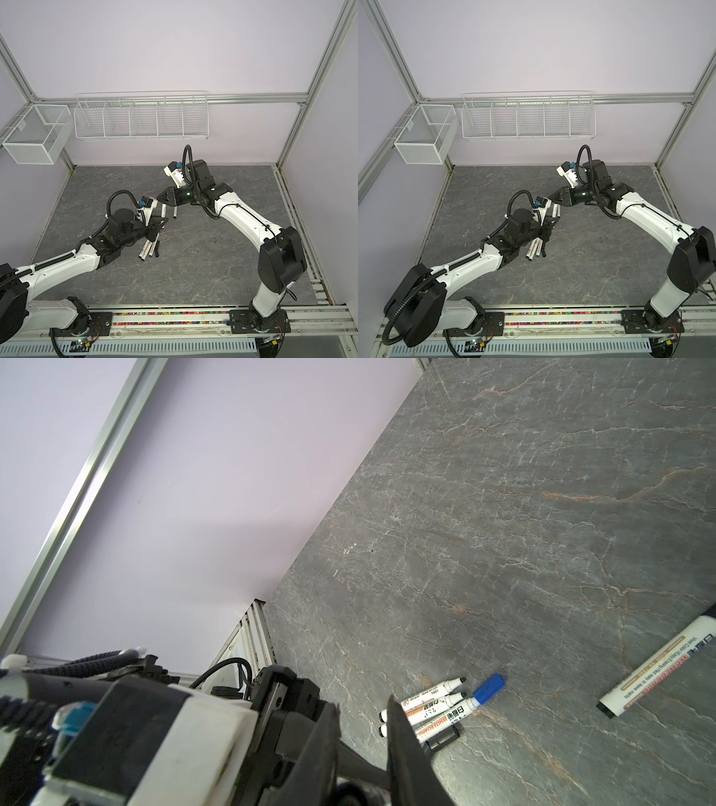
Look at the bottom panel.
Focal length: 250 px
The alignment correction needed for the loose cap at <442, 739> in the gripper frame is 92 millimetres right and 194 millimetres down.
The blue-capped pen at <451, 714> is positioned to the gripper's right.
To be level with the loose cap at <442, 739>, the gripper must still advance 110 millimetres.
In the pointing direction, the distance still to close between the jaws and the blue-capped pen at <451, 714> is 123 millimetres.
